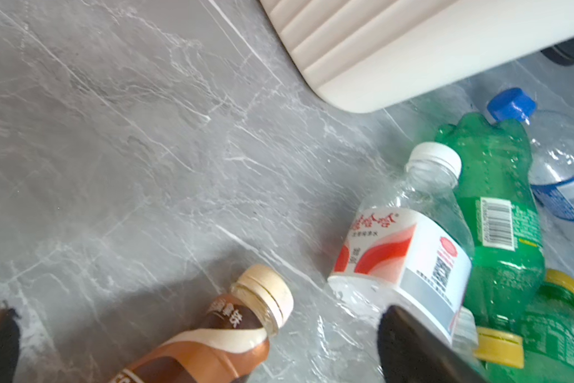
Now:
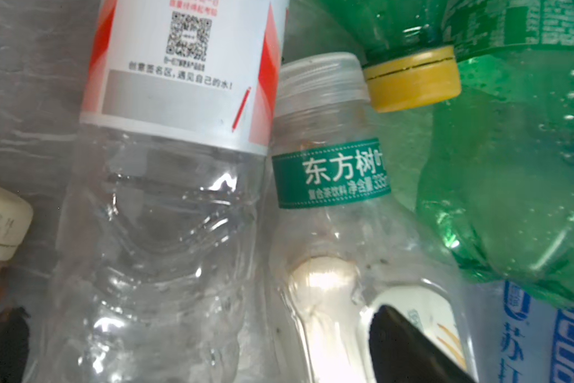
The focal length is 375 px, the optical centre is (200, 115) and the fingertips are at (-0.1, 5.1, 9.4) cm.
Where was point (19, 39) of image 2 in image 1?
[290, 198]
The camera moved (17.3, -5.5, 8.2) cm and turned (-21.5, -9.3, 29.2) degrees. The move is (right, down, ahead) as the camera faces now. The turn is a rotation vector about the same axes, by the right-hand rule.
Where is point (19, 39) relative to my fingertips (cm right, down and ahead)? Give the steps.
In image 1: (290, 198)
Lens distortion: small
With the camera's turn undone = (290, 198) rotated by (21.5, 9.3, -29.2) degrees = (352, -13)
Shift in x = 352 - 19 = 333 px
Pixels from centre = 352 - 200 = 152 px
Depth = (focal length * move right - pixels from centre * move ahead) / shift = (375 * 17.3 - 152 * 8.2) / 333 = (6487.5 - 1246.4) / 333 = 5241.1 / 333 = 15.7 cm
Right of the camera ~ -7.6 cm
Down from the camera ~ -3.0 cm
From the fingertips = (right, down, depth) - fingertips = (-7.6, -3.0, 15.7) - (-0.1, 5.1, 9.4) = (-7.5, -8.1, 6.3) cm
Is that point where the fingertips would close? no
